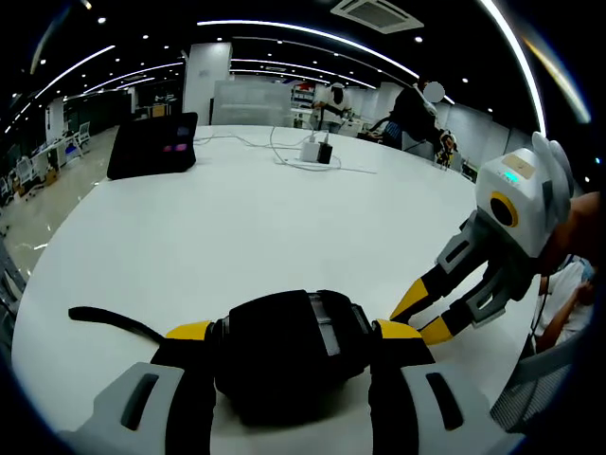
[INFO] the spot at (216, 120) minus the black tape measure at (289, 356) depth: 851 mm
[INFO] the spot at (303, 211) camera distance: 307 mm
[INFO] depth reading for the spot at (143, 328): 109 mm
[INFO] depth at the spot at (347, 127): 3025 mm
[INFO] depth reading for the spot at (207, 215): 261 mm
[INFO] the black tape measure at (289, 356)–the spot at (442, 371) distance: 62 mm
